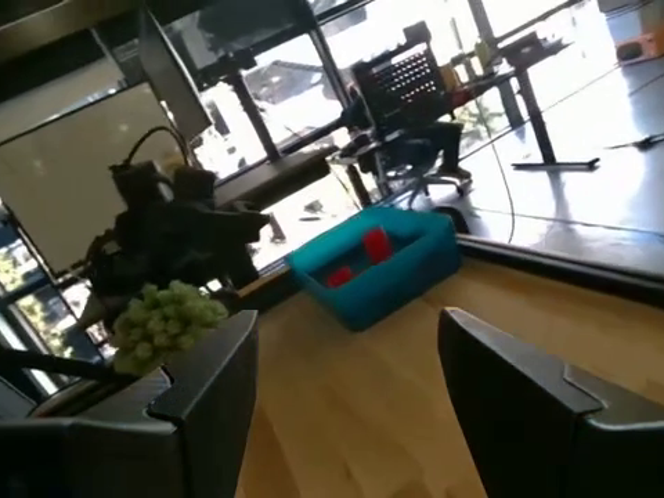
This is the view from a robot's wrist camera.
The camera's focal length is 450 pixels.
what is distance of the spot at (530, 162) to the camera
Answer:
348.3 cm.
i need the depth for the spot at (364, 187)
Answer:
274.7 cm.
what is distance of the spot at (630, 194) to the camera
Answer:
239.9 cm.
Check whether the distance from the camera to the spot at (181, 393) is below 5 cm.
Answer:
No.
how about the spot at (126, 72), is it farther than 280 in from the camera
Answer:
No.
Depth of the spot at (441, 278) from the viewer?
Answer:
57.3 cm.
